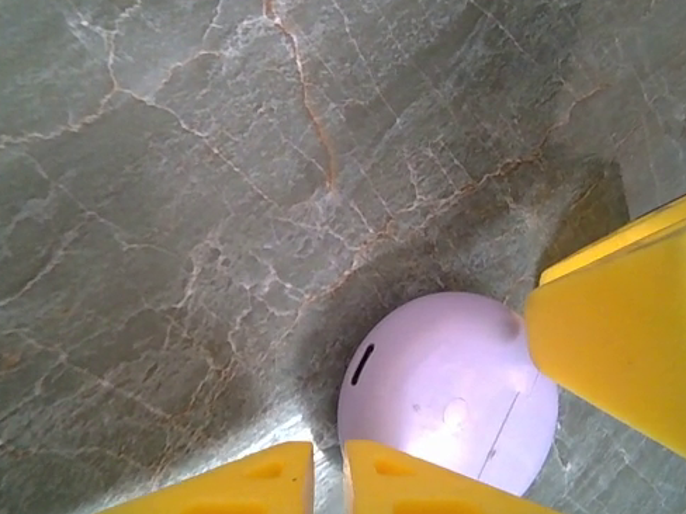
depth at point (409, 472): 0.078 m
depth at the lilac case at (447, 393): 0.106 m
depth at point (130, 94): 0.093 m
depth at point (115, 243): 0.094 m
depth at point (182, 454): 0.103 m
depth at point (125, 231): 0.095 m
